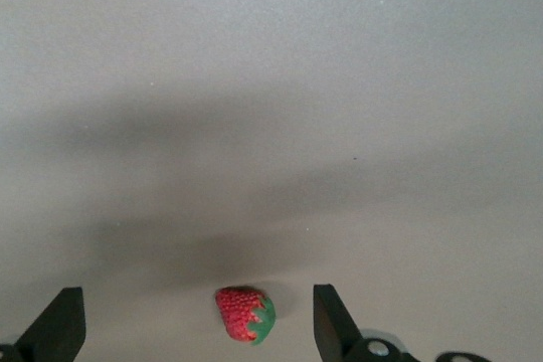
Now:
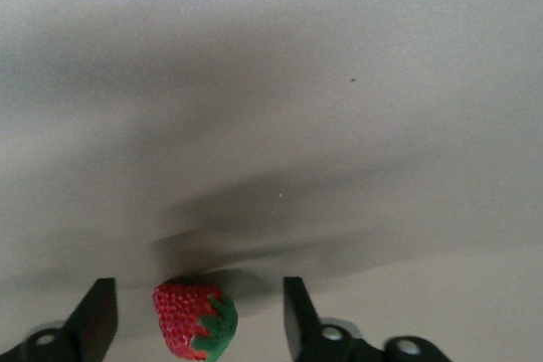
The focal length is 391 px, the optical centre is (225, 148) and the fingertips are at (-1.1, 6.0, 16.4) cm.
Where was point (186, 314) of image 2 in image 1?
[242, 307]
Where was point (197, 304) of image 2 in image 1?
[250, 301]
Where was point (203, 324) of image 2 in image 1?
[254, 314]
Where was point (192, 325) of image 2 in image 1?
[246, 315]
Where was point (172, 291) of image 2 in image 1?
[231, 293]
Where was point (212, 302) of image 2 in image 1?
[260, 300]
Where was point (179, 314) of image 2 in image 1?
[237, 307]
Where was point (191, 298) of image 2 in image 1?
[245, 297]
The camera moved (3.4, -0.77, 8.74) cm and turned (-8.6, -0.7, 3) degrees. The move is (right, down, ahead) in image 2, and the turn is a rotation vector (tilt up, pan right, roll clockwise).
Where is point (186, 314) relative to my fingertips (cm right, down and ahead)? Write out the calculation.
Same point in image 1: (242, 307)
Lens distortion: small
With the camera's turn undone = (242, 307) rotated by (8.6, 0.7, -3) degrees = (252, 241)
Shift in y = 241 - 314 = -73 px
Pixels from centre = 241 - 148 = 93 px
Depth = (focal length * move down - pixels from centre * move ahead) / shift = (391 * (-0.77) - 93 * 8.74) / (-73) = (-301.07 - 812.82) / (-73) = -1113.89 / (-73) = 15.3 cm
Right of the camera = (x - centre x) * depth / focal length = (186 - 225) * 15.3 / 391 = -1.5 cm
Down from the camera = (y - centre y) * depth / focal length = (314 - 148) * 15.3 / 391 = 6.5 cm
Offset = (right, down, depth) - fingertips = (-1.5, 6.5, 15.3) - (-1.1, 6.0, 16.4) = (-0.4, 0.5, -1.1) cm
If I closed now, would that point be between the fingertips? yes
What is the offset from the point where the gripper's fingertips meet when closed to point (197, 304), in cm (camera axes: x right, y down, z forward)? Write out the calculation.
Same point in image 1: (250, 301)
Lens distortion: small
With the camera's turn undone = (250, 301) rotated by (8.6, 0.7, -3) degrees = (260, 235)
Shift in y = 235 - 304 = -69 px
Pixels from centre = 235 - 148 = 87 px
Depth = (focal length * move down - pixels from centre * move ahead) / shift = (391 * (-0.77) - 87 * 8.74) / (-69) = (-301.07 - 760.38) / (-69) = -1061.45 / (-69) = 15.4 cm
Right of the camera = (x - centre x) * depth / focal length = (197 - 225) * 15.4 / 391 = -1.1 cm
Down from the camera = (y - centre y) * depth / focal length = (304 - 148) * 15.4 / 391 = 6.1 cm
Offset = (right, down, depth) - fingertips = (-1.1, 6.1, 15.4) - (-1.1, 6.0, 16.4) = (0.0, 0.1, -1.0) cm
If I closed now, would that point be between the fingertips? yes
